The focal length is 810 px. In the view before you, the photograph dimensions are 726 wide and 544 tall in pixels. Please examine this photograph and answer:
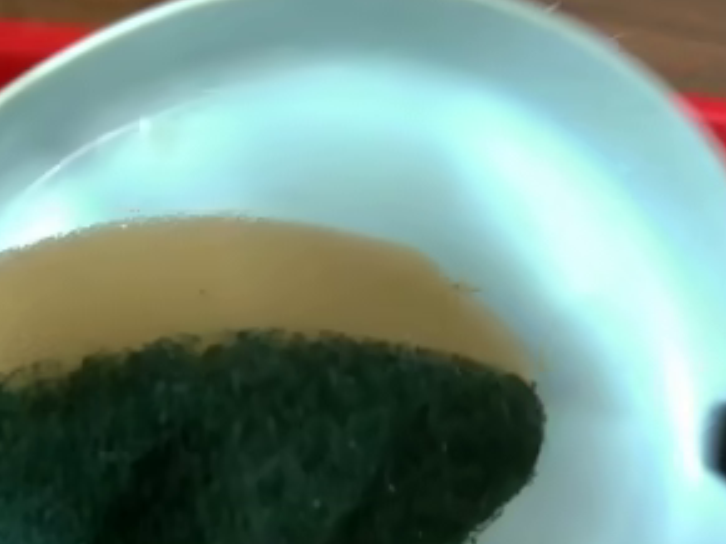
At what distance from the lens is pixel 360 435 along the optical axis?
65 mm

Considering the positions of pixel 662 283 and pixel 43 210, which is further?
pixel 662 283

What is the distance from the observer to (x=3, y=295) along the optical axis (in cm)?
6.7

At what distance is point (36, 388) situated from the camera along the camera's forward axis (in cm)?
5.7

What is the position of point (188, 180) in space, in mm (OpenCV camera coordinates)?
(-28, -14, 128)

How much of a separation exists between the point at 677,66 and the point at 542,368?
0.296ft

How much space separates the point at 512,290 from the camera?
159 millimetres

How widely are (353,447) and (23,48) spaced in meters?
0.087

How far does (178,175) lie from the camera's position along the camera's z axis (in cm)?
12.7

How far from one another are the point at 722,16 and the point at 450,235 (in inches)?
4.55

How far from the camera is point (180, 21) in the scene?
0.114m

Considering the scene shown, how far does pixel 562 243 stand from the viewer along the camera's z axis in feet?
0.521

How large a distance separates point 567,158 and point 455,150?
2.0 cm

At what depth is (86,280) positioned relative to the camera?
2.69 inches

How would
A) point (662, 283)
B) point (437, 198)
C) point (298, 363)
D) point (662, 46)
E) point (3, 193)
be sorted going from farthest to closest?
point (662, 46)
point (662, 283)
point (437, 198)
point (3, 193)
point (298, 363)

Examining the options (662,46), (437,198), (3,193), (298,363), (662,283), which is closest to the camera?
(298,363)

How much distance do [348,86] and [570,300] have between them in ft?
0.202

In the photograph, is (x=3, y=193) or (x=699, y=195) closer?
(x=3, y=193)

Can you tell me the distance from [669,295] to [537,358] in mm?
29

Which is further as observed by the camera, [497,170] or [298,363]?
[497,170]

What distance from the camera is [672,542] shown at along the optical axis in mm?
191

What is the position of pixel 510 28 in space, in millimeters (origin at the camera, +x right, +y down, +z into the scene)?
(22, -37, 133)

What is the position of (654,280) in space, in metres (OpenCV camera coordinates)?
(0.056, 0.002, 0.170)
